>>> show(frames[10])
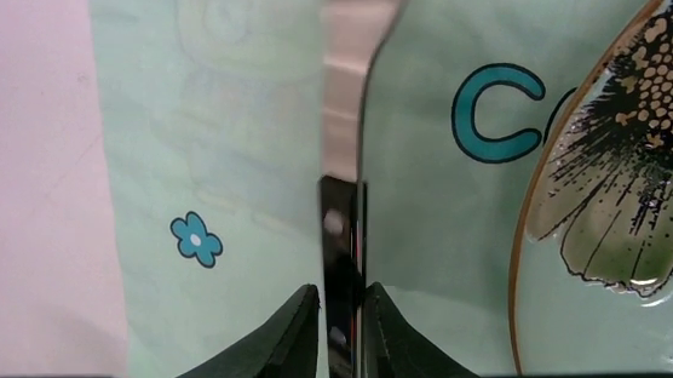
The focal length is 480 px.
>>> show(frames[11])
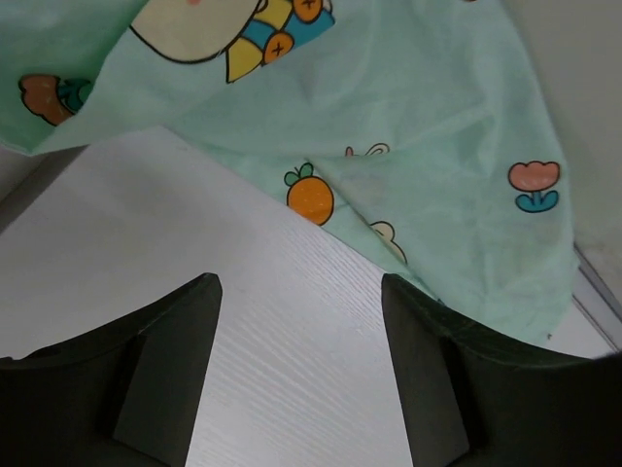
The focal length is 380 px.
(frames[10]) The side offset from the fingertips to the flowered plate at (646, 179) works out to 7.2 cm right.
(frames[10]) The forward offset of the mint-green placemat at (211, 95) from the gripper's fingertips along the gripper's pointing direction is 6.3 cm.
